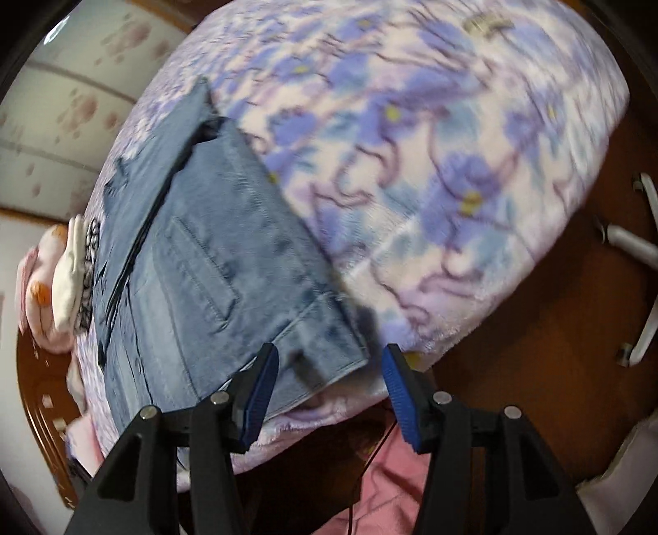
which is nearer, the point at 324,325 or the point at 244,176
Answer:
point at 324,325
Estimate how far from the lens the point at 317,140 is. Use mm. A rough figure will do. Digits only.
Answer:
140
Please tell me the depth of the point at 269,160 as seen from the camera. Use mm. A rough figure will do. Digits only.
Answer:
157
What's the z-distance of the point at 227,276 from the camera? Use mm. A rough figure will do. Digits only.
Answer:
155
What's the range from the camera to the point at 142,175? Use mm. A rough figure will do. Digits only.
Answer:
302
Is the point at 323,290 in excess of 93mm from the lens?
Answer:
yes
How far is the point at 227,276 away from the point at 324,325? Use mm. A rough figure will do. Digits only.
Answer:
75
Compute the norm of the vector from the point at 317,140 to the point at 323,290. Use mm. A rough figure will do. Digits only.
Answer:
94
